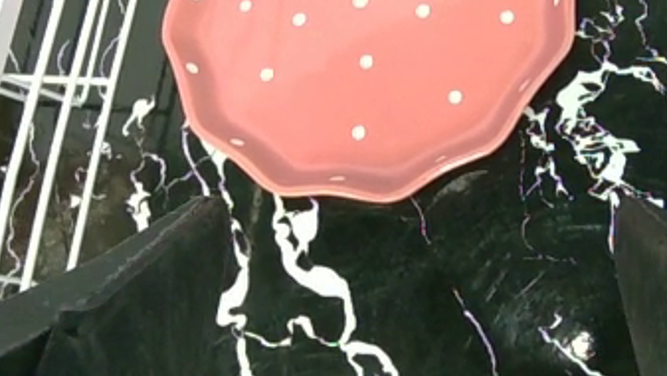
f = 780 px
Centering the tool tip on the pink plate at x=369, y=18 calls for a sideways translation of 25 mm to the left.
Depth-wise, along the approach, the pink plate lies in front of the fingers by 187 mm.
